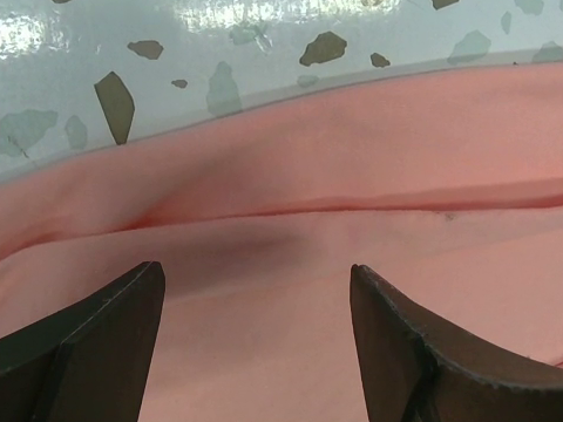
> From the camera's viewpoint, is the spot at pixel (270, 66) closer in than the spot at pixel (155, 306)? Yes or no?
No.
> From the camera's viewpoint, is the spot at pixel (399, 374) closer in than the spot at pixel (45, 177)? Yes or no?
Yes.
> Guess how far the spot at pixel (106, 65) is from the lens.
0.152 m.
